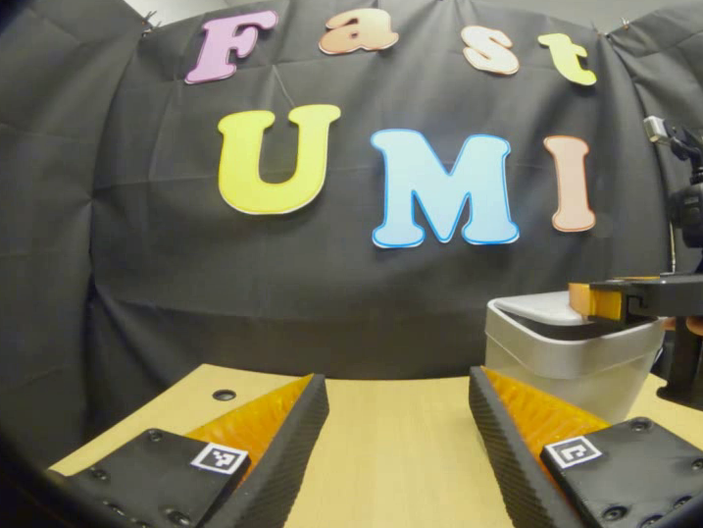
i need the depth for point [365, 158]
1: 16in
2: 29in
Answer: 2
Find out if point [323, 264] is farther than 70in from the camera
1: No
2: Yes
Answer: 1
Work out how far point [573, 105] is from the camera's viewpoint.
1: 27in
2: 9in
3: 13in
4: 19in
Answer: 1
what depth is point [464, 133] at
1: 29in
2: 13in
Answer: 1
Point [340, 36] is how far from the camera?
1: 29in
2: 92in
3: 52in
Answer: 1
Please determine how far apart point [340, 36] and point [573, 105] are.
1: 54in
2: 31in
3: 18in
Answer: 2
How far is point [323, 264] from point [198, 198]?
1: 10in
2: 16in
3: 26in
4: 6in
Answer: 2
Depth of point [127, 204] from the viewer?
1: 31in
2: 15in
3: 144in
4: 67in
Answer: 1
